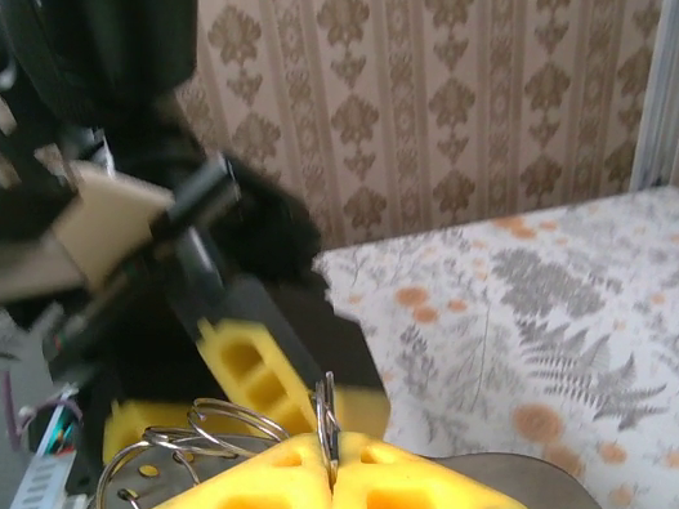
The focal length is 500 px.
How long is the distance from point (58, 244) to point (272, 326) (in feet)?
0.18

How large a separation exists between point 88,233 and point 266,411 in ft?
0.21

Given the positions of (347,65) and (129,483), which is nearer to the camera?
(129,483)

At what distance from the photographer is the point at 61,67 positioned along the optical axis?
16.3 centimetres

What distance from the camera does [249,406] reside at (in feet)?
0.42

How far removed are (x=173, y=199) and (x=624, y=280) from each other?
56.3 centimetres

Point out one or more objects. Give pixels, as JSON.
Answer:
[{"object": "thin metal keyring", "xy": [327, 412]}]

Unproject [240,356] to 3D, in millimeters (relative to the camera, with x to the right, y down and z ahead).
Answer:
(-27, 27, 134)

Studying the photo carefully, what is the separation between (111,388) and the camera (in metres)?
0.15

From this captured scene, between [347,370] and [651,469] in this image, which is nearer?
[347,370]

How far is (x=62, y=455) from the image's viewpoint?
1.486 ft

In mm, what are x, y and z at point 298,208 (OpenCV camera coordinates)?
(-14, -15, 167)

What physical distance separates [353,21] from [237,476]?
674 millimetres

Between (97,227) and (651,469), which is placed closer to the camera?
(97,227)

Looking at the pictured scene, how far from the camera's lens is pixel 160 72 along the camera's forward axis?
0.17 metres

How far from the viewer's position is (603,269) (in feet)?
1.95

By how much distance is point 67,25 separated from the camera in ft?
0.50

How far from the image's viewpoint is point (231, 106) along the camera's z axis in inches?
26.89
